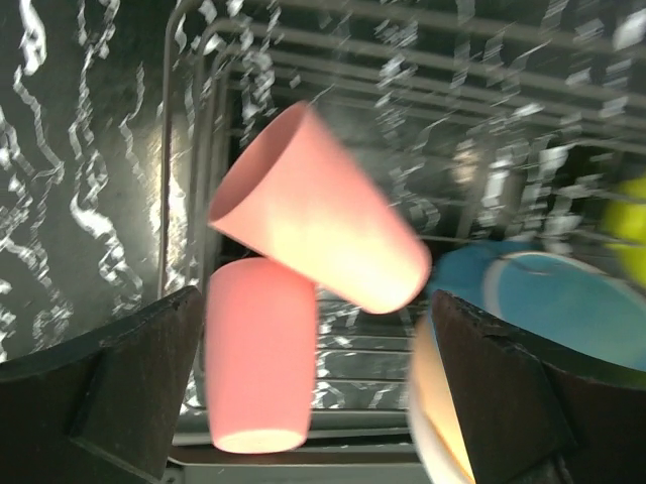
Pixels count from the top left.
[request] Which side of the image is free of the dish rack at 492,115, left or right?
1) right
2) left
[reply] 2
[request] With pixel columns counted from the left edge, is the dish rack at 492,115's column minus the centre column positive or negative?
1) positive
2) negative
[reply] 1
